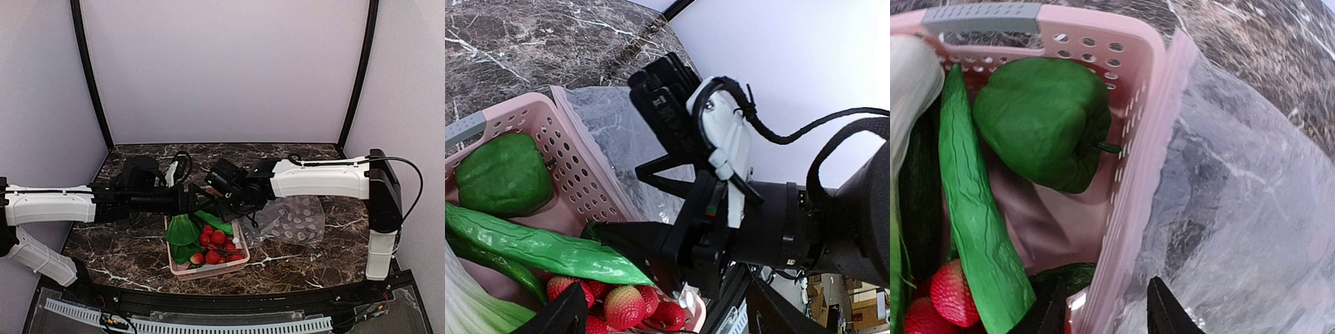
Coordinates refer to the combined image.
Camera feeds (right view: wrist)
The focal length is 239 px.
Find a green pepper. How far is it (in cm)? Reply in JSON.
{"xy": [1039, 118], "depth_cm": 10.7}
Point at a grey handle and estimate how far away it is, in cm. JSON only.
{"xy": [981, 16], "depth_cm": 9.7}
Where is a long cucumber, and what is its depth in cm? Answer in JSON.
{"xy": [977, 209], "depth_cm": 10.6}
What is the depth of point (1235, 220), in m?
0.182
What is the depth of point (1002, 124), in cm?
11.0
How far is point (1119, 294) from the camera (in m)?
0.096
